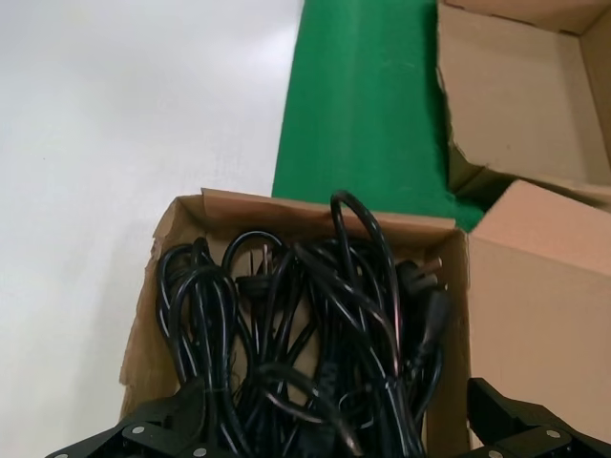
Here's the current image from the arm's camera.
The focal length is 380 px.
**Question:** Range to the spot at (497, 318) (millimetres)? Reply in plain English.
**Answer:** The camera is 248 mm from the spot at (497, 318).

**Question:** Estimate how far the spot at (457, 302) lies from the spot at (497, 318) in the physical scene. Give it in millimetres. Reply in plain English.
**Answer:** It comes to 28 mm.

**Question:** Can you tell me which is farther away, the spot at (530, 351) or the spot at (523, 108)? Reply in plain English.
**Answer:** the spot at (523, 108)

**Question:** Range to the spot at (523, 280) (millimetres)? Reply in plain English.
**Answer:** I'd estimate 267 mm.

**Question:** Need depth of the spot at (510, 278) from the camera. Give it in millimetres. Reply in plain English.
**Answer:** Around 263 mm.

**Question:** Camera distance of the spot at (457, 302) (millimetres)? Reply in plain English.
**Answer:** It's about 251 mm away.

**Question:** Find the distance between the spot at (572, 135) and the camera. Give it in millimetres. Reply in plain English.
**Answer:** 378 mm.

